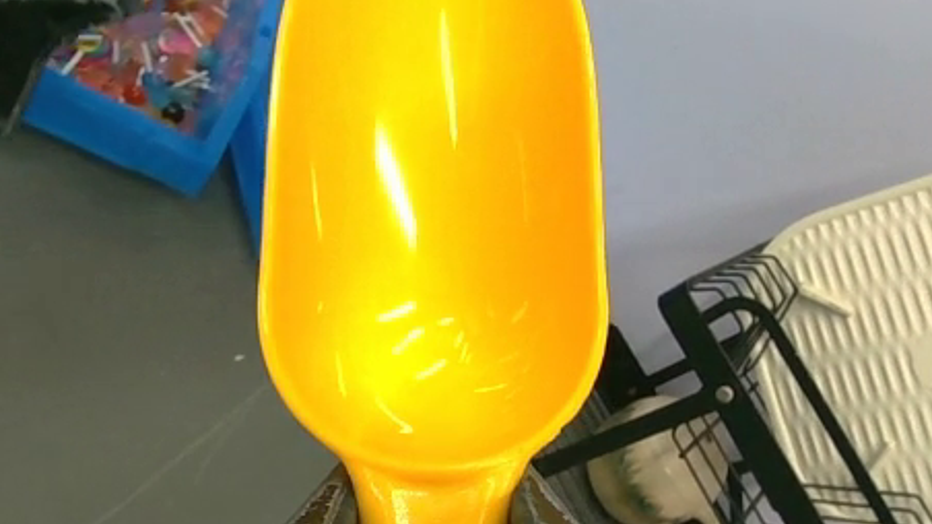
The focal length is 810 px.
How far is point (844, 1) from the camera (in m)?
0.548
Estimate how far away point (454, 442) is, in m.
0.127
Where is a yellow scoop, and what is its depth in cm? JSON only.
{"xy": [431, 250], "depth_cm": 14.2}
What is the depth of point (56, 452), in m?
0.416
